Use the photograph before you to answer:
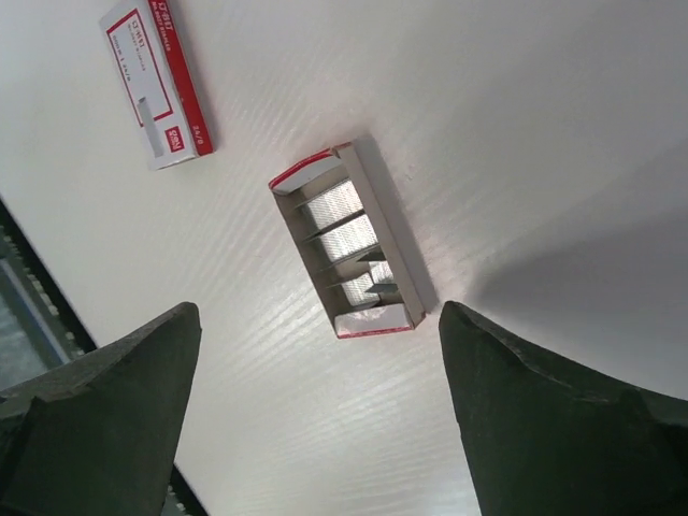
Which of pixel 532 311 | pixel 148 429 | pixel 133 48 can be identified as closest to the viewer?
pixel 148 429

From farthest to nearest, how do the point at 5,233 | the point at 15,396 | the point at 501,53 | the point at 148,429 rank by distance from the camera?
the point at 5,233
the point at 501,53
the point at 148,429
the point at 15,396

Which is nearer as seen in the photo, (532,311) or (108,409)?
(108,409)

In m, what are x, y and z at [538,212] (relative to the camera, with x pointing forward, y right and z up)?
(0.133, 0.055, 0.013)

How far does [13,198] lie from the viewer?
1.241 feet

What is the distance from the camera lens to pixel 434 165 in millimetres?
147

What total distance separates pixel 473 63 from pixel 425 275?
0.070m

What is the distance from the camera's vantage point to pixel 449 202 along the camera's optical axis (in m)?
0.148

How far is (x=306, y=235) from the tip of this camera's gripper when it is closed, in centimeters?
4.5

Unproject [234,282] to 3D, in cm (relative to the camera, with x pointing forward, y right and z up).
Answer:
(23.2, -5.6, -1.2)

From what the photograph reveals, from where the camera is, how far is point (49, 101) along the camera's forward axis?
280 mm

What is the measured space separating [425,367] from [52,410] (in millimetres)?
136

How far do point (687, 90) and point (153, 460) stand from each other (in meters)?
0.148

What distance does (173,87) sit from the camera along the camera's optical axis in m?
0.189

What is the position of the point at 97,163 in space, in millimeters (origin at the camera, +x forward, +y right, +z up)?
(273, -150, 57)

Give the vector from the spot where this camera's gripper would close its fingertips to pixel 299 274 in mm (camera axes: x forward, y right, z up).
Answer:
(53, -11, 10)

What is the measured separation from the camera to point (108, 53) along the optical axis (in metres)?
0.225

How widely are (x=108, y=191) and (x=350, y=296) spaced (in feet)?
0.595

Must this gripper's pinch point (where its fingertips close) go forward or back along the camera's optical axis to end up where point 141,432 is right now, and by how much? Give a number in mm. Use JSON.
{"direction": "back", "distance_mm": 51}

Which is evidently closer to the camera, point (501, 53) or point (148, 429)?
point (148, 429)

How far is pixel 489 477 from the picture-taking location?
0.356 feet

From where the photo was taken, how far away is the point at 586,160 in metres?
0.122

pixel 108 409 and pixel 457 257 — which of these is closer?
pixel 108 409

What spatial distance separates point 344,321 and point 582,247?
90 millimetres

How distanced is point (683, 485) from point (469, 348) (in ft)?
0.218

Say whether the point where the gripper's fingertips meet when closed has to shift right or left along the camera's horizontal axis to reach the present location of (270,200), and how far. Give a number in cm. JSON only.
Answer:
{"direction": "left", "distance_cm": 2.3}

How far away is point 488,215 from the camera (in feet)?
0.466
